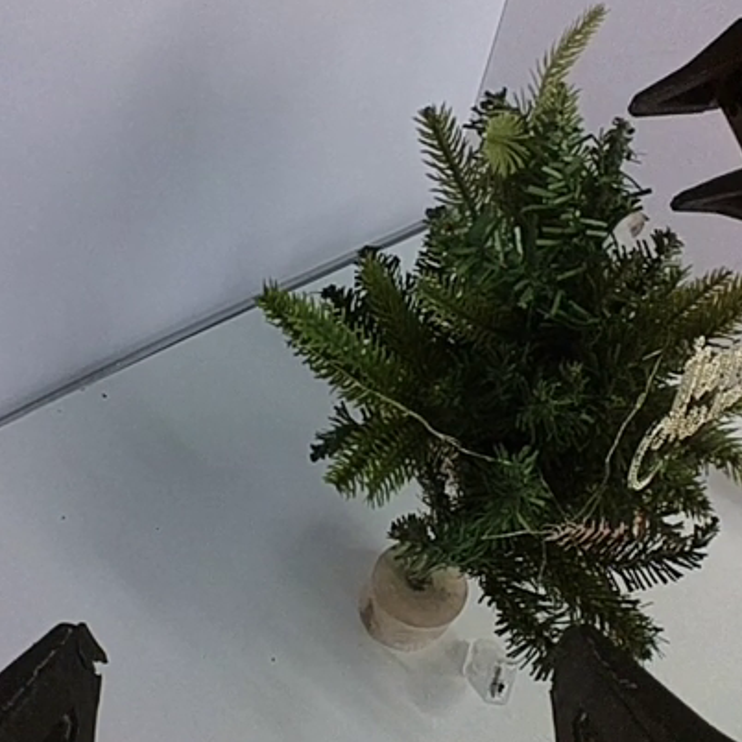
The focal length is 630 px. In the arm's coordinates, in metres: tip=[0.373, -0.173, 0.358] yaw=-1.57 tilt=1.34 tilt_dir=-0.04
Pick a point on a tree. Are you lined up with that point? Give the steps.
Tree: at (550, 333)
Going straight down, the gripper lands: below the image
Offset right in the image ~ 0.093 m
Offset up in the image ~ 0.148 m
Image right, in the arm's axes = (cos(yaw), sin(yaw)) = (cos(-1.57), sin(-1.57)) = (0.001, -1.000)
Image up, in the arm's axes = (-sin(yaw), cos(yaw)) = (1.000, 0.001)
Move = offset right * image right + offset up * image up = 0.093 * (0.001, -1.000) + 0.148 * (1.000, 0.001) = (0.148, -0.093) m
New position = tip + move = (0.373, -0.173) + (0.148, -0.093) = (0.521, -0.266) m
Distance to move = sqrt(0.148**2 + (-0.093)**2) = 0.175 m
Lined up (within 0.02 m)? 0.175 >= 0.02, so no
